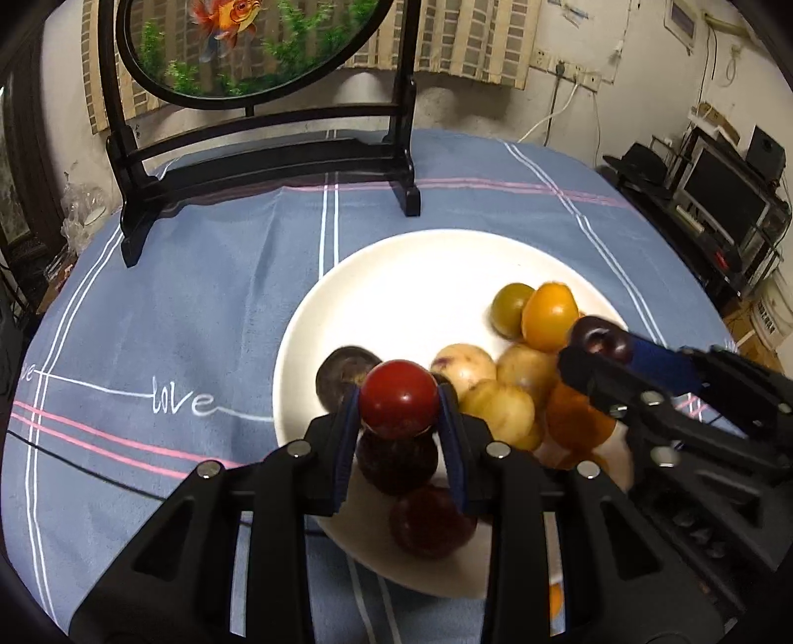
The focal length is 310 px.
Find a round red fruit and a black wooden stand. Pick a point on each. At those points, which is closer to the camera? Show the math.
Round red fruit: pixel (399, 405), depth: about 10.2 cm
Black wooden stand: pixel (267, 163), depth: about 29.7 cm
Comparison: 10.2 < 29.7
Closer: round red fruit
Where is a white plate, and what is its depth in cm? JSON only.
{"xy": [396, 277], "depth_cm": 22.7}
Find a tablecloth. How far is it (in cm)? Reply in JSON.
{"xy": [148, 321], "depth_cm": 19.8}
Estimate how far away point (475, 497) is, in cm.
6.6
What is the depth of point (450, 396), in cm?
10.8
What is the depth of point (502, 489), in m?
0.06
